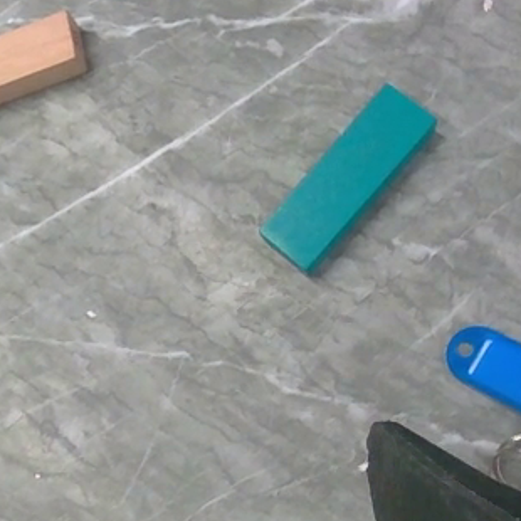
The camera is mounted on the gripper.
Is the teal block seen at column 387, row 133 under 5.4 cm wide? Answer in JSON. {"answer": true}
If someone slid the blue key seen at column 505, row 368 over to the teal block seen at column 387, row 133, would it travel up or down in the frame? Answer in JSON. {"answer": "up"}
To end up at the teal block seen at column 387, row 133, should the blue key be nudged left or right? Answer in JSON. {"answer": "left"}
